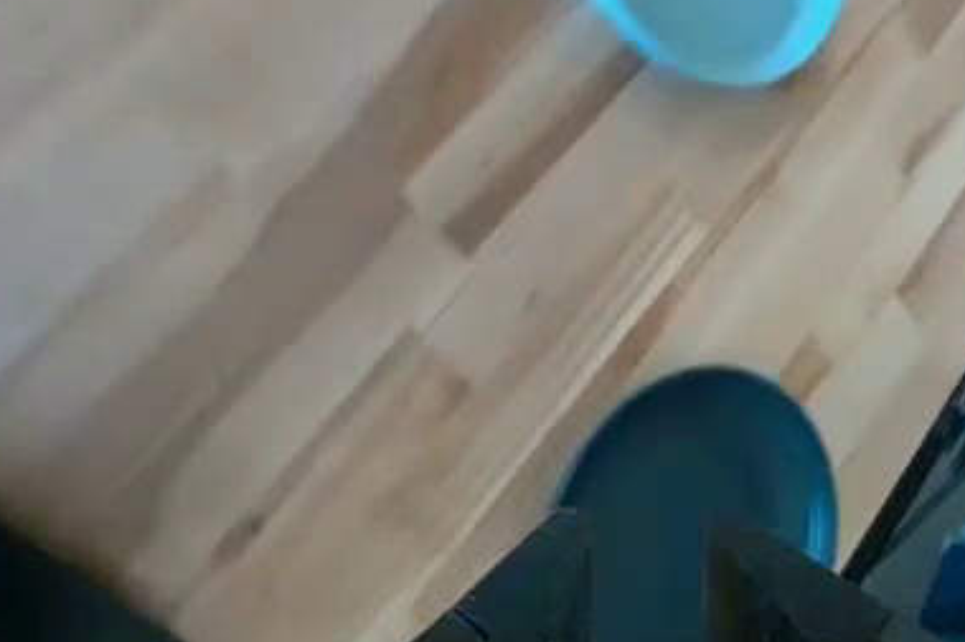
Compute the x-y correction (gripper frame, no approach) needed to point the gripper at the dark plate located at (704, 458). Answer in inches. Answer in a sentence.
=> The in-plane displacement from the gripper axis to the dark plate located at (704, 458) amounts to 2.2 inches to the right and 5.1 inches down.
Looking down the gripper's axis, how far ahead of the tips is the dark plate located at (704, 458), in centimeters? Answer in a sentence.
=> Projected onto the approach axis, the distance from the fingertips to the dark plate located at (704, 458) comes to 32.3 centimeters.
